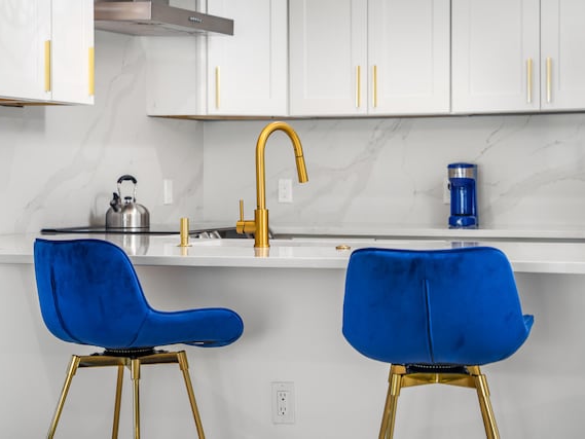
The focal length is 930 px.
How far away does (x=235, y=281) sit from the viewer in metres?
2.80

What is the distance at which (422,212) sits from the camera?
188 inches

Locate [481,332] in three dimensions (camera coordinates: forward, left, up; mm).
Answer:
(2081, -425, -254)

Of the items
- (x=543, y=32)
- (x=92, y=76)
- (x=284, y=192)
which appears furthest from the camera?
(x=284, y=192)

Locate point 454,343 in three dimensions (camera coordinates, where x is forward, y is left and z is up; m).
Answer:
(2.09, -0.37, -0.28)

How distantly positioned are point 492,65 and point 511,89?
14 centimetres

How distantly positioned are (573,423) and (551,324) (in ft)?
0.92

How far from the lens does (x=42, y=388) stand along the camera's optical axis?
2.97 meters

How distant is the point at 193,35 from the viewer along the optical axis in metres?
4.38

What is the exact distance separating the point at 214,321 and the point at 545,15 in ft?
8.26

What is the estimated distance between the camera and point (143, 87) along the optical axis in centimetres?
446

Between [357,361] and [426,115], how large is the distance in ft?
6.94

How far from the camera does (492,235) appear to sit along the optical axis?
4358 mm

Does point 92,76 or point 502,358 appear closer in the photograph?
point 502,358

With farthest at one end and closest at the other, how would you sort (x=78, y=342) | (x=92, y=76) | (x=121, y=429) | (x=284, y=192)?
(x=284, y=192)
(x=92, y=76)
(x=121, y=429)
(x=78, y=342)

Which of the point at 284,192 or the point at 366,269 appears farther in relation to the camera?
the point at 284,192

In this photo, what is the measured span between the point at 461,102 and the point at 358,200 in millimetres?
820

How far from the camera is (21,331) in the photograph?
297 cm

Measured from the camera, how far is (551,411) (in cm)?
260

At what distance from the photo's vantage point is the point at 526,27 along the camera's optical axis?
14.0ft

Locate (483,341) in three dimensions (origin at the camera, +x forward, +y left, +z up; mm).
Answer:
(2089, -431, -276)

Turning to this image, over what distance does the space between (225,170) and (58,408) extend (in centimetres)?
265

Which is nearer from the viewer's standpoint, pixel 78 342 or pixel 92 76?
pixel 78 342
